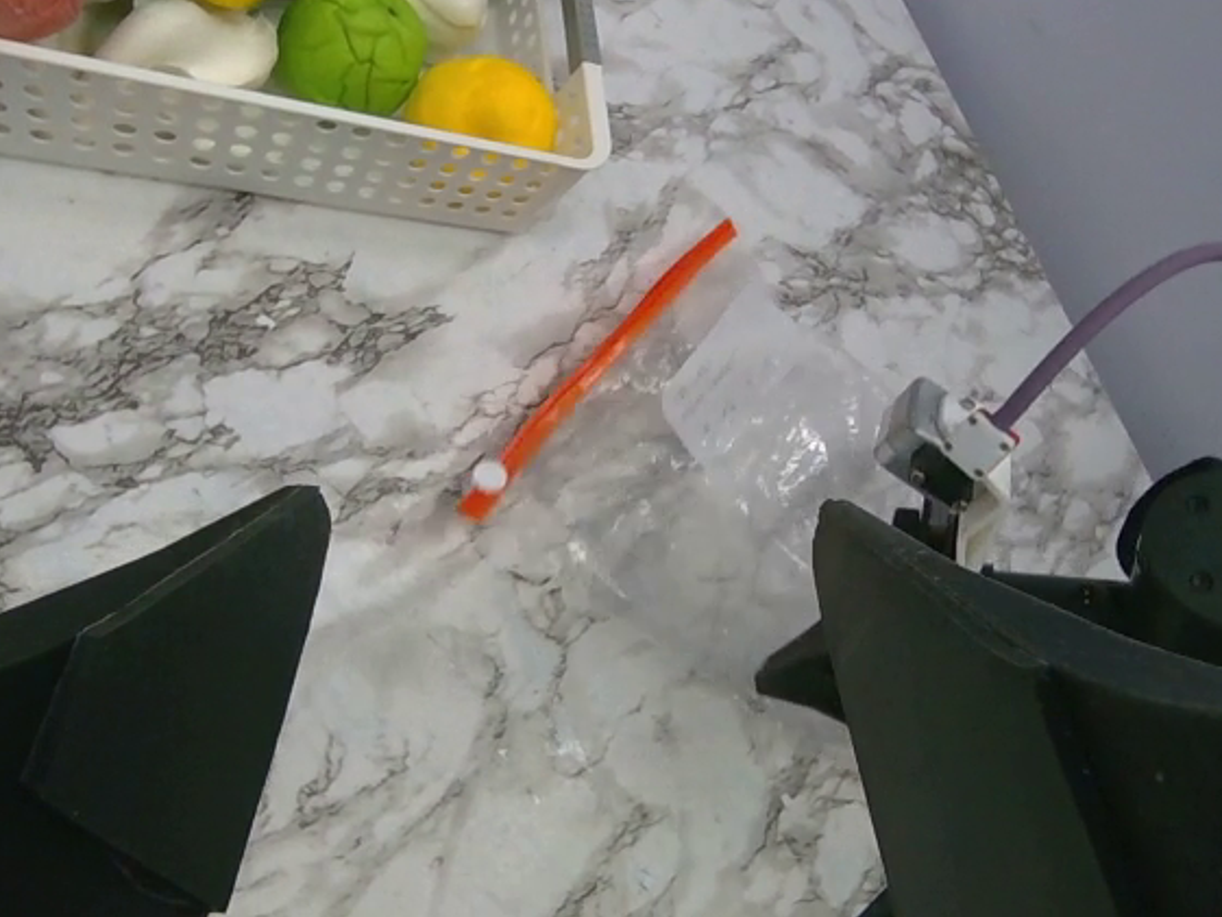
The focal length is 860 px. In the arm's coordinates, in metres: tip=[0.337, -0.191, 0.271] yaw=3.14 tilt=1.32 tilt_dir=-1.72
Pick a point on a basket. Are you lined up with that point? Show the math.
Basket: at (223, 131)
Going straight down, the gripper lands at: (285, 667)
Offset right in the image ≈ -0.064 m
Offset up in the image ≈ 0.205 m
Image right, in the arm's axes = (cos(yaw), sin(yaw)) = (cos(3.14), sin(3.14)) = (-1.000, 0.002)
Image up, in the arm's axes = (-sin(yaw), cos(yaw)) = (-0.002, -1.000)
Move = offset right · image right + offset up · image up = -0.064 · (-1.000, 0.002) + 0.205 · (-0.002, -1.000) = (0.064, -0.205) m
Target = tip + move = (0.337, -0.191) + (0.064, -0.205) = (0.401, -0.396) m
Length of the move = √(0.064² + (-0.205)²) = 0.215 m
Lined up (within 0.02 m)? 0.215 ≥ 0.02, so no
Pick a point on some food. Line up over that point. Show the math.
Food: at (367, 38)
Going straight down, the gripper lands at: (285, 667)
Offset right in the image ≈ -0.014 m (measured parallel to the ground, though from here the point appears right of the landing spot)
Offset up in the image ≈ 0.268 m
Image right, in the arm's axes = (cos(yaw), sin(yaw)) = (cos(3.14), sin(3.14)) = (-1.000, 0.002)
Image up, in the arm's axes = (-sin(yaw), cos(yaw)) = (-0.002, -1.000)
Move = offset right · image right + offset up · image up = -0.014 · (-1.000, 0.002) + 0.268 · (-0.002, -1.000) = (0.013, -0.268) m
Target = tip + move = (0.337, -0.191) + (0.013, -0.268) = (0.350, -0.459) m
Length of the move = √(0.013² + (-0.268)²) = 0.268 m
Lined up before the move (within 0.02 m)? 0.268 ≥ 0.02, so no
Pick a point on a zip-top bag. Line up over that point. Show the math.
Zip-top bag: at (767, 404)
Going straight down, the gripper lands at: (285, 667)
Offset right in the image ≈ 0.266 m
Offset up in the image ≈ 0.172 m
Image right, in the arm's axes = (cos(yaw), sin(yaw)) = (cos(3.14), sin(3.14)) = (-1.000, 0.002)
Image up, in the arm's axes = (-sin(yaw), cos(yaw)) = (-0.002, -1.000)
Move = offset right · image right + offset up · image up = 0.266 · (-1.000, 0.002) + 0.172 · (-0.002, -1.000) = (-0.266, -0.171) m
Target = tip + move = (0.337, -0.191) + (-0.266, -0.171) = (0.071, -0.362) m
Length of the move = √((-0.266)² + (-0.171)²) = 0.316 m
Lined up before the move (within 0.02 m)? 0.316 ≥ 0.02, so no
